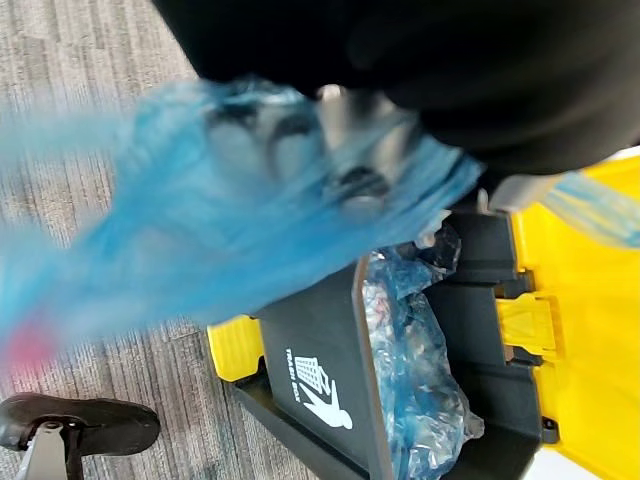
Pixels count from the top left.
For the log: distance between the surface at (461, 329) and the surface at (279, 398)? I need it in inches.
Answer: 10.1
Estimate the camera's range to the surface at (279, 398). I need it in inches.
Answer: 13.7
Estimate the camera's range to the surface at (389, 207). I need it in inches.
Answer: 3.7
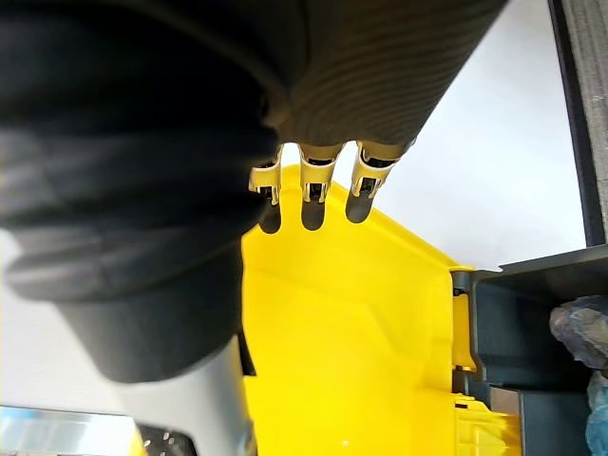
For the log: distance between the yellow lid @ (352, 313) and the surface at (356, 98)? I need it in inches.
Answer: 10.5
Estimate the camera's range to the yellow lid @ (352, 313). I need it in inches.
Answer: 12.0
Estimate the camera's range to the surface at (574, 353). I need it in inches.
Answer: 10.8
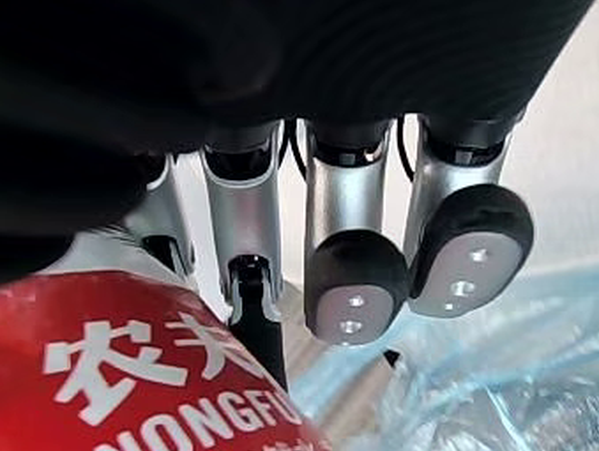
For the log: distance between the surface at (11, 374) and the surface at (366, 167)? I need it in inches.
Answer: 2.8
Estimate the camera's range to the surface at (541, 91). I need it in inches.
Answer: 11.0
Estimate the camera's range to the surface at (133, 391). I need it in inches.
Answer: 2.7
